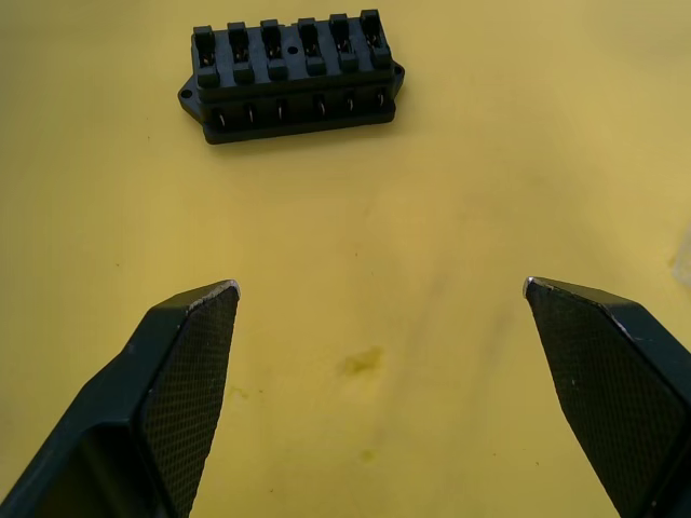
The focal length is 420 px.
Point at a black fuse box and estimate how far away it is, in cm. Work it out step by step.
Position in the image: (270, 80)
Edges: (182, 88), (394, 62)
Apparent size = sqrt((394 - 182)^2 + (88 - 62)^2) = 214 px
Actual size: about 10.4 cm
Distance from the camera = focal length * actual size / apparent size = 420 * 10.4 / 214 = 20.4 cm
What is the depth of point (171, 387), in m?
0.064
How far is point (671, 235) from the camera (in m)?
0.195
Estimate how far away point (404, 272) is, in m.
0.182
